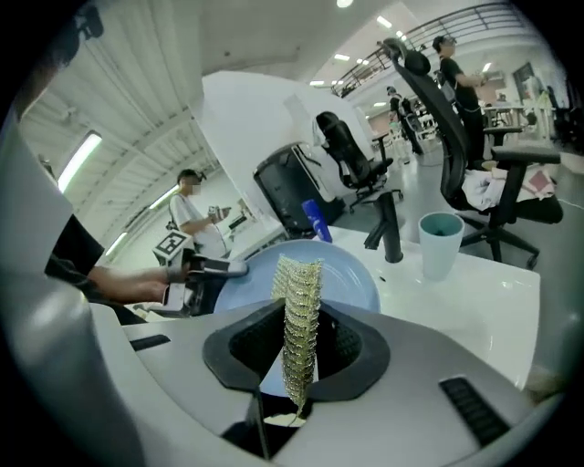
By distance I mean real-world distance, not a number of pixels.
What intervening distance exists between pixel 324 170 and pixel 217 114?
165.6 cm

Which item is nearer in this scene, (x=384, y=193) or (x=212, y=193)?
(x=384, y=193)

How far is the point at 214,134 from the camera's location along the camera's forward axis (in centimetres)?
138.7

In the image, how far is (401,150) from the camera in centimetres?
268.7

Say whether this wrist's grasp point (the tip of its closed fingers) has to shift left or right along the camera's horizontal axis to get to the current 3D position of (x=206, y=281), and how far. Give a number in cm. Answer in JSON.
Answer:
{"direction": "left", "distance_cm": 17.0}

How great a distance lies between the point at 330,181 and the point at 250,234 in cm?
113.8

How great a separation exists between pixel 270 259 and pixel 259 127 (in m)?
2.212

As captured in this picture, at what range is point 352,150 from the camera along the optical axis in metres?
1.163

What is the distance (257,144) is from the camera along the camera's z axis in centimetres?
170.2

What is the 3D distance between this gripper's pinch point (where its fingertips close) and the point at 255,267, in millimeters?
172

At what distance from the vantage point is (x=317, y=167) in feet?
4.991

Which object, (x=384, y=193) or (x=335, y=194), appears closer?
(x=384, y=193)

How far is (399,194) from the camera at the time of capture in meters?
1.387

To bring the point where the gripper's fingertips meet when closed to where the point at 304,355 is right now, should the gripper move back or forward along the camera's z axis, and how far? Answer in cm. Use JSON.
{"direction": "back", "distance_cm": 3.2}

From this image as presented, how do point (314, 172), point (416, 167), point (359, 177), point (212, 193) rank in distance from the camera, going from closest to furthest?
point (359, 177)
point (314, 172)
point (416, 167)
point (212, 193)

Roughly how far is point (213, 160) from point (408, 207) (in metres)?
4.660

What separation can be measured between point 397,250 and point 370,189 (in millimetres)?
1523

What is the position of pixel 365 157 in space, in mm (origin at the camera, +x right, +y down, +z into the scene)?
(648, -733, 1164)

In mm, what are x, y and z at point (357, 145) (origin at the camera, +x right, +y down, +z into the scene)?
(545, -813, 1101)

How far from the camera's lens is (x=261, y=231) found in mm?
1110

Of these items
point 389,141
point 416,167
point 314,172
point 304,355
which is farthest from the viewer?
point 389,141

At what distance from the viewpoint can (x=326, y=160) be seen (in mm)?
2025

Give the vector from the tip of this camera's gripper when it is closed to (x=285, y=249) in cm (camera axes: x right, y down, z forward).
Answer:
(-1.9, -2.0, 16.3)

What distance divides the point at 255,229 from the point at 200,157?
3259mm

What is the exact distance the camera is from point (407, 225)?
1027 millimetres

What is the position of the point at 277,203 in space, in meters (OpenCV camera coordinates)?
(-0.254, -0.356, 1.661)

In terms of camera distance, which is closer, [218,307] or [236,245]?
[218,307]
